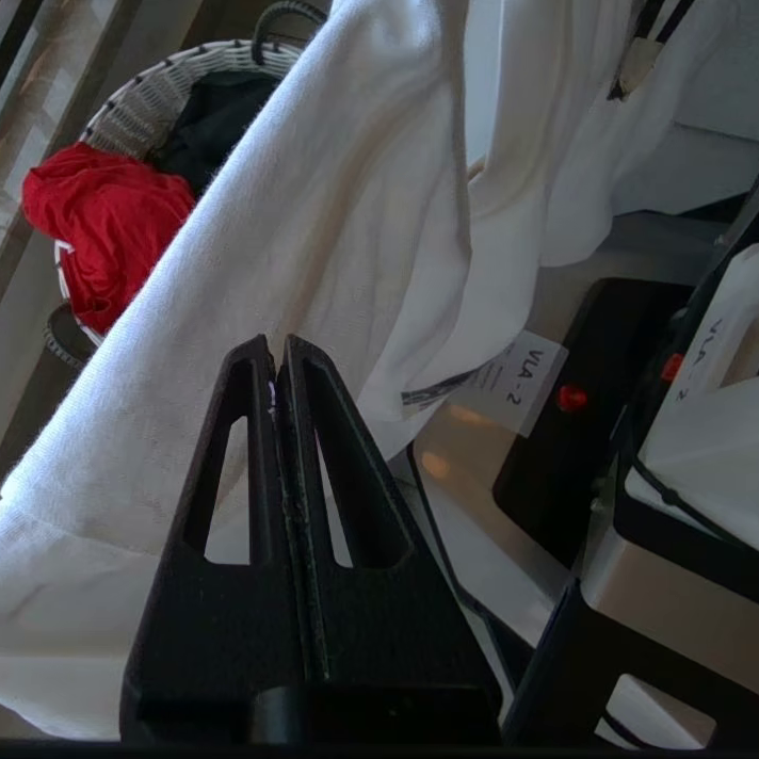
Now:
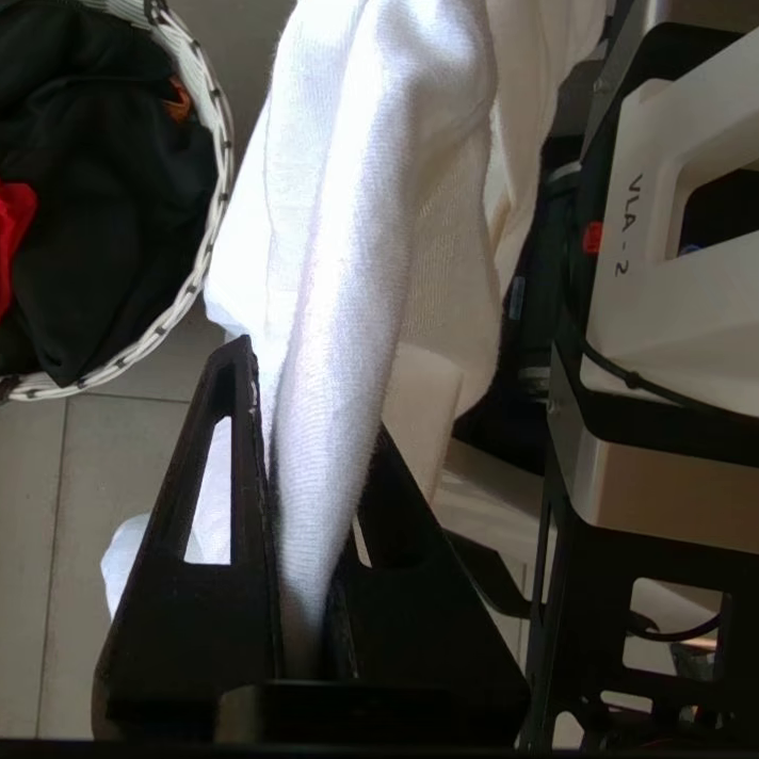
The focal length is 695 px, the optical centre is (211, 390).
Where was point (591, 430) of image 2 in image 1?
[616, 527]
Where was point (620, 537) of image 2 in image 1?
[616, 626]
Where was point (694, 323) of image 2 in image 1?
[707, 442]
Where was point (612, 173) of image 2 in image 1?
[704, 316]
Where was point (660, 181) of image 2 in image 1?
[730, 325]
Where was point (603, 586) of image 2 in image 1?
[589, 670]
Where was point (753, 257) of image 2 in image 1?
[757, 391]
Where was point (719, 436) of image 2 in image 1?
[743, 572]
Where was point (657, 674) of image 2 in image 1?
out of view
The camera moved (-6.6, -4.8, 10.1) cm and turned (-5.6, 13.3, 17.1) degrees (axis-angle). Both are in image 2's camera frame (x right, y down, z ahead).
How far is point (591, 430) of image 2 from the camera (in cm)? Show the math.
Same point in image 1: (616, 527)
Lens distortion: small
Corrected for the turn = (616, 527) rotated by (5.6, -13.3, -17.1) degrees = (432, 359)
Shift in x = 432 - 591 = -159 px
Pixels from centre = 432 - 211 = 221 px
Depth = (focal length * move right - pixels from centre * move ahead) / shift = (695 * (-6.6) - 221 * 10.1) / (-159) = (-4587 - 2232.1) / (-159) = -6819.1 / (-159) = 42.9 cm
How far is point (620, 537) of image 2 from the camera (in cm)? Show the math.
Same point in image 1: (616, 626)
Lens distortion: small
Corrected for the turn = (616, 626) rotated by (5.6, -13.3, -17.1) degrees = (453, 443)
Shift in x = 453 - 620 = -167 px
Pixels from centre = 453 - 211 = 242 px
Depth = (focal length * move right - pixels from centre * move ahead) / shift = (695 * (-6.6) - 242 * 10.1) / (-167) = (-4587 - 2444.2) / (-167) = -7031.2 / (-167) = 42.1 cm
